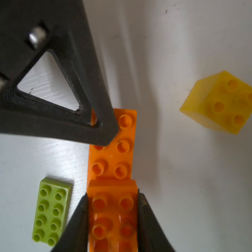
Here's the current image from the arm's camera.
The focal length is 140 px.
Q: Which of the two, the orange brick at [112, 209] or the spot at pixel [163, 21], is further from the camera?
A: It would be the spot at pixel [163, 21].
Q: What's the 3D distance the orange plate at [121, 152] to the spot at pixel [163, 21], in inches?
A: Looks like 5 in.
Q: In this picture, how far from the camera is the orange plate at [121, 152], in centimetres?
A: I'd estimate 9 cm.
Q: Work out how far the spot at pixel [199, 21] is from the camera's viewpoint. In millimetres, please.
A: I'd estimate 143 mm.
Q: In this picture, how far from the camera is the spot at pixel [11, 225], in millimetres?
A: The camera is 150 mm from the spot at pixel [11, 225].
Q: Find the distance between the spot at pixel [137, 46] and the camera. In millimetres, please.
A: I'd say 141 mm.
